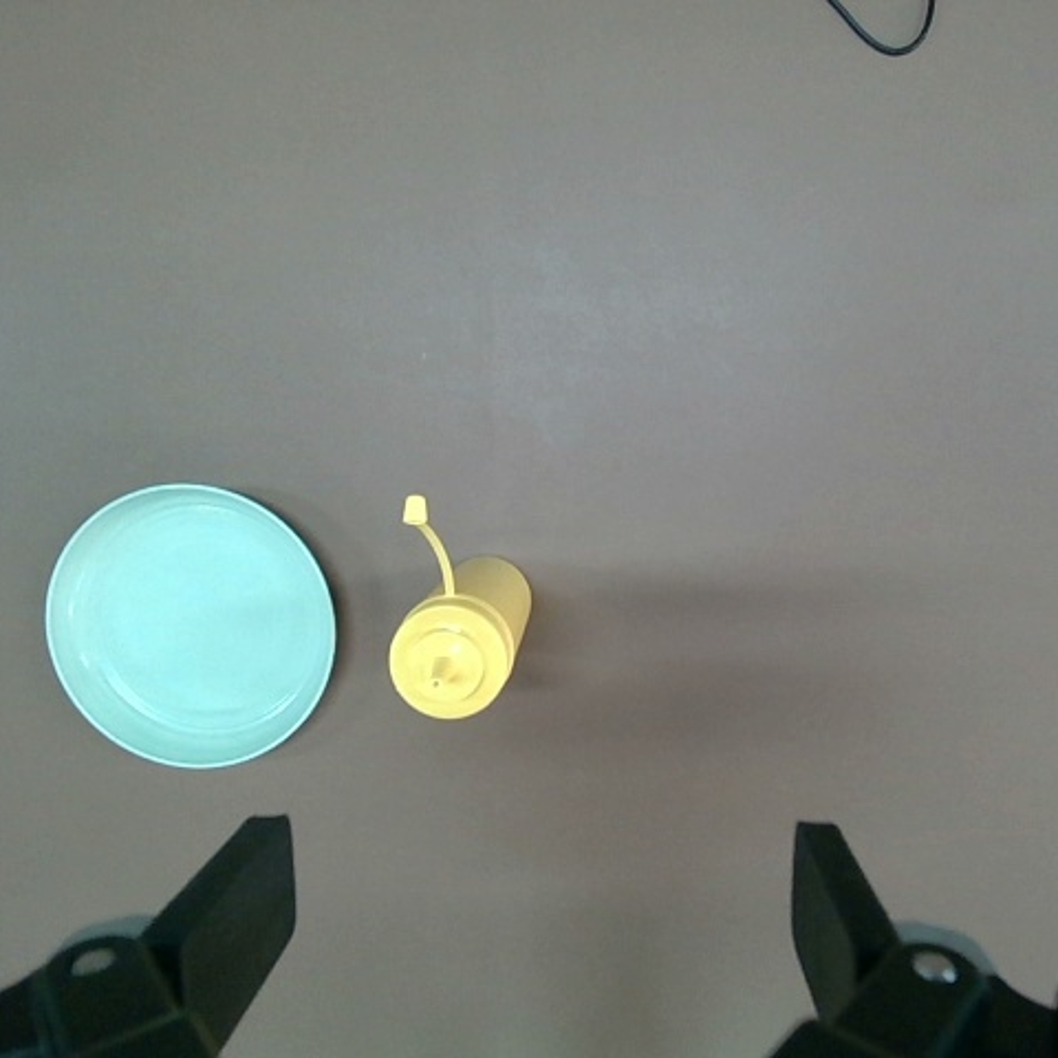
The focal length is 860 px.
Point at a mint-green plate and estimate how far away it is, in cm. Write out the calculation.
Pixel: (192, 627)
Endpoints: (47, 625), (333, 625)
Apparent size = 333 - 47 = 286 px
Real size ≈ 19.5 cm
Depth = focal length * real size / apparent size = 860 * 19.5 / 286 = 58.6 cm
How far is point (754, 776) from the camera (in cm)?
61.4
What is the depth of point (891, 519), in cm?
59.3
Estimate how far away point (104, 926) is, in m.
0.63
